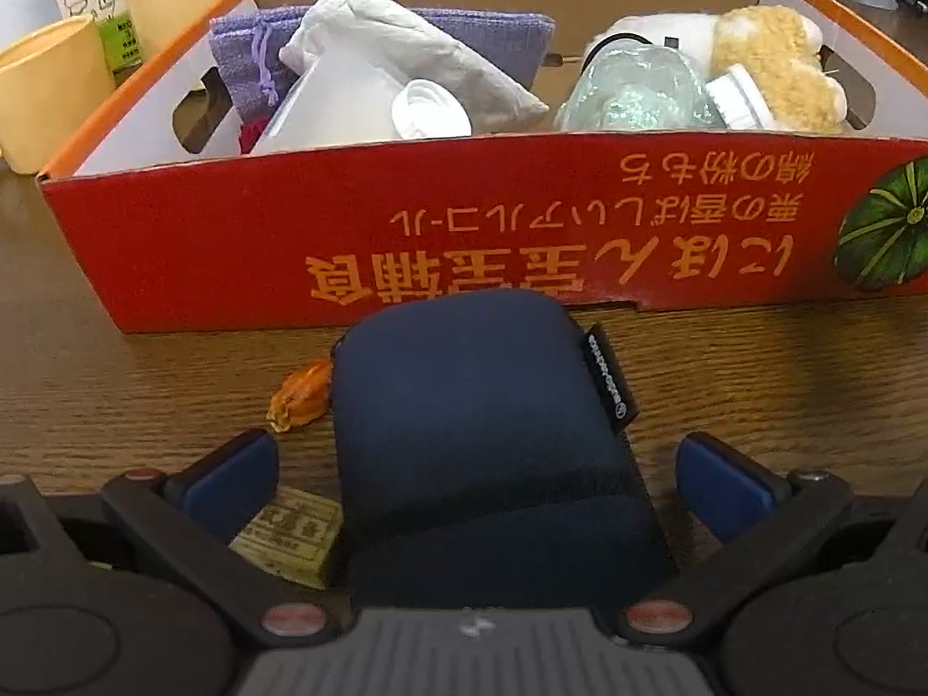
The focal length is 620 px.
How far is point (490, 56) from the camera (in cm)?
23.7
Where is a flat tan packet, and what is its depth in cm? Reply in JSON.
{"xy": [288, 531], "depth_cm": 13.7}
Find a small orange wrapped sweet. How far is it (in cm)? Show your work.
Pixel: (301, 395)
Edges: (290, 373), (315, 422)
Span in pixels = √((315 − 290)² + (422 − 373)²) = 55 px
True span ≈ 1.6 cm
Depth = focal length × true span ÷ span in pixels = 620 × 1.6 ÷ 55 = 18.0 cm
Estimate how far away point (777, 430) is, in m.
0.162
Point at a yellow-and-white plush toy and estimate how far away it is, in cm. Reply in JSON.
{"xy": [775, 66], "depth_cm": 22.7}
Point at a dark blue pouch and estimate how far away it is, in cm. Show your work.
Pixel: (483, 437)
Edges: (335, 448), (629, 448)
Span in pixels = 629 − 335 = 294 px
True span ≈ 6.8 cm
Depth = focal length × true span ÷ span in pixels = 620 × 6.8 ÷ 294 = 14.3 cm
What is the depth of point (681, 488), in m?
0.133
